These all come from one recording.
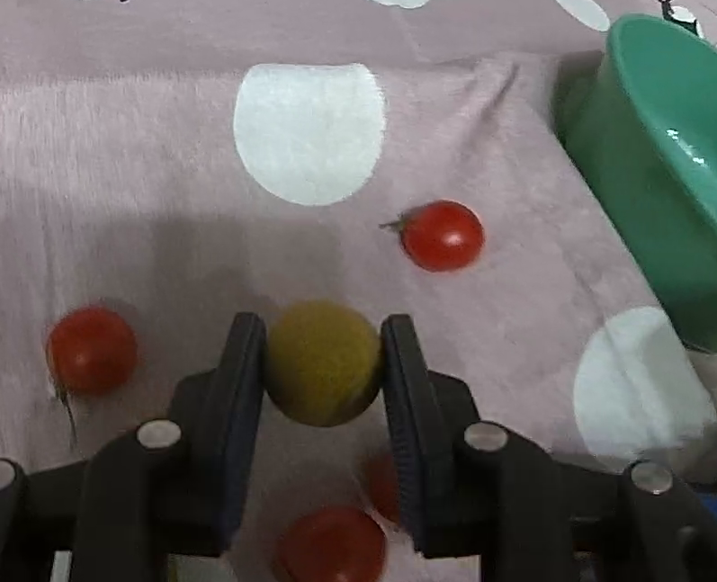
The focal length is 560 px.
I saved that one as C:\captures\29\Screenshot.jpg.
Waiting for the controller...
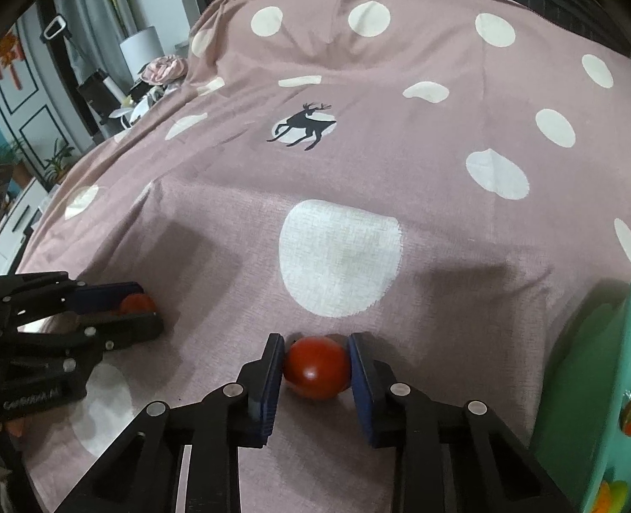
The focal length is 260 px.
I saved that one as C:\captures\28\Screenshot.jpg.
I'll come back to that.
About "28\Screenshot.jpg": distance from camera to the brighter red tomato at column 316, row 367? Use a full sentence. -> The range from the camera to the brighter red tomato at column 316, row 367 is 9.7cm.
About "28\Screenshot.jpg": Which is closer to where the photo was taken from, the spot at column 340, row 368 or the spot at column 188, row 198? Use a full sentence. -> Of the spot at column 340, row 368 and the spot at column 188, row 198, the lower depth value goes to the spot at column 340, row 368.
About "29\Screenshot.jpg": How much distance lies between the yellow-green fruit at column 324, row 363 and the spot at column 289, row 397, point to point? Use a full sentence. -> The straight-line distance between the yellow-green fruit at column 324, row 363 and the spot at column 289, row 397 is 1.1cm.
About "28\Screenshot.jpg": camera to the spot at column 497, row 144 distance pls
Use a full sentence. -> The spot at column 497, row 144 is at a depth of 20.9cm.
